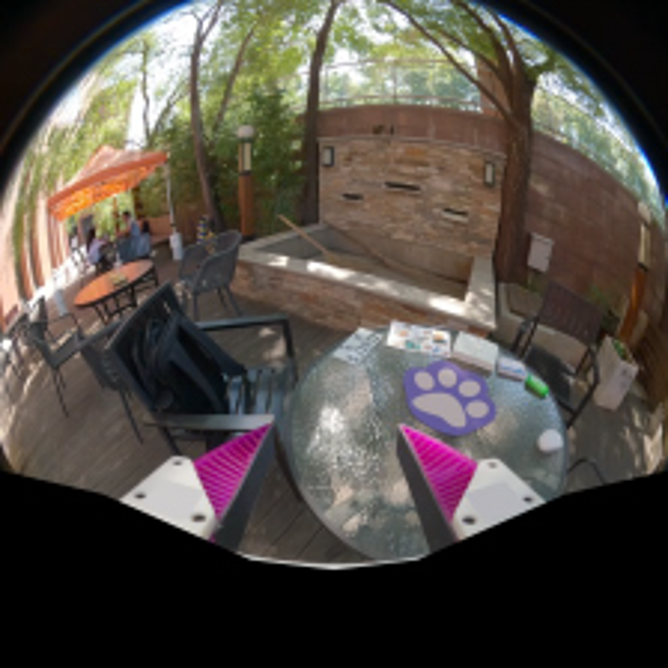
Operator: Range to the black chair @ (180,374)? Measure in mm. Reply in plain English.
Robot: From where the picture was taken, the black chair @ (180,374) is about 706mm away.
Operator: How much distance separates the camera from the spot at (192,338)? Measure in mm. Reply in plain English.
Robot: The camera is separated from the spot at (192,338) by 809mm.
Operator: What is the distance between the black chair @ (180,374) and the spot at (371,508), measured point to point? Measure in mm. Reply in plain English.
Robot: The vector from the black chair @ (180,374) to the spot at (371,508) has a length of 659mm.
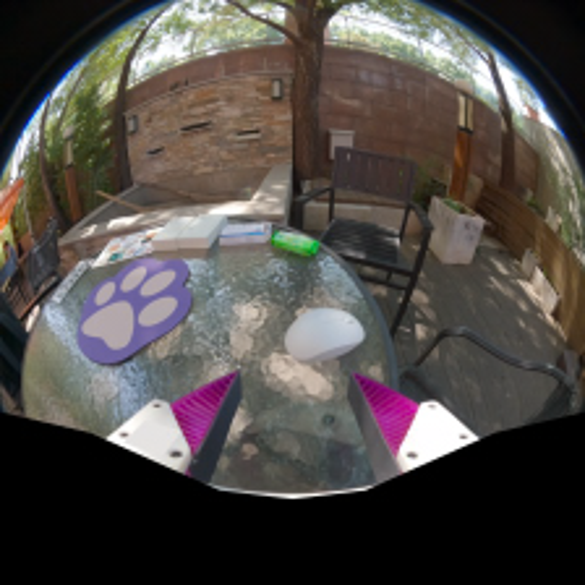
Operator: Range to the spot at (254,118)? Measure in mm. Reply in plain English.
Robot: From where the picture was taken, the spot at (254,118) is about 2246mm away.
Operator: How much distance separates the camera from the white computer mouse @ (325,332)? Measure in mm. Reply in plain English.
Robot: The camera is separated from the white computer mouse @ (325,332) by 241mm.
Operator: What is the distance between the spot at (165,150) and the brick wall @ (223,110), measured point to point? Measure in mm. Reply in plain English.
Robot: The vector from the spot at (165,150) to the brick wall @ (223,110) has a length of 1020mm.
